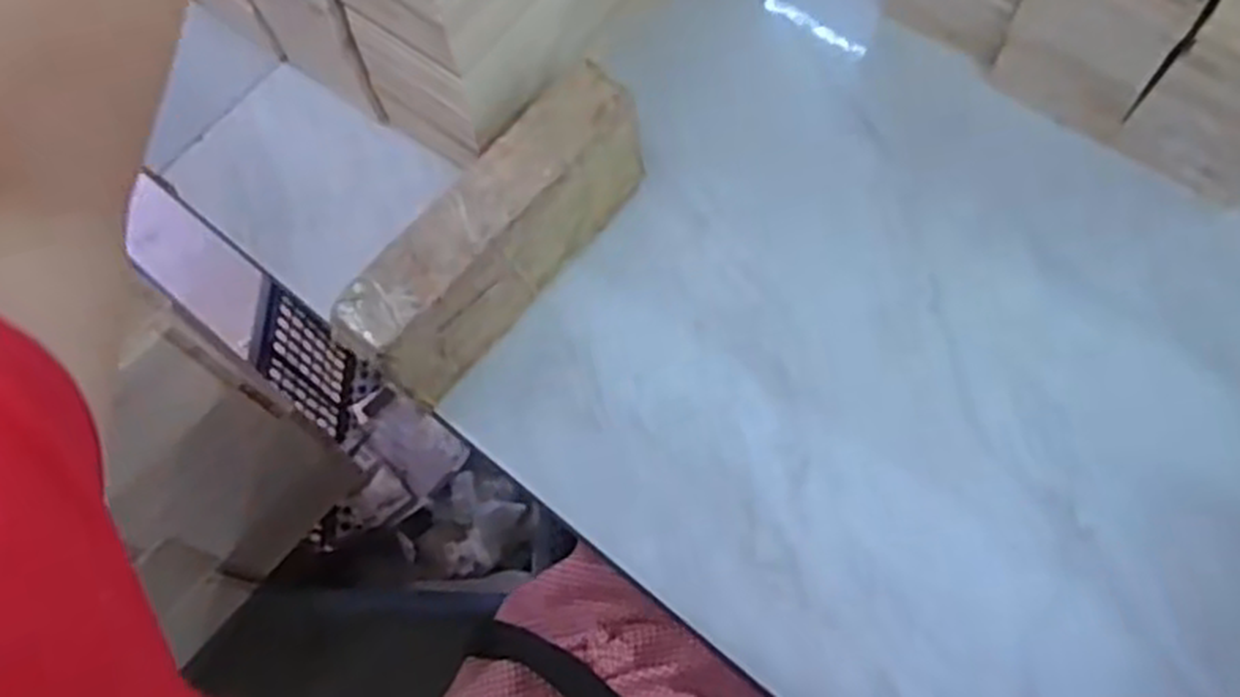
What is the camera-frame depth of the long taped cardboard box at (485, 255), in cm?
55.9
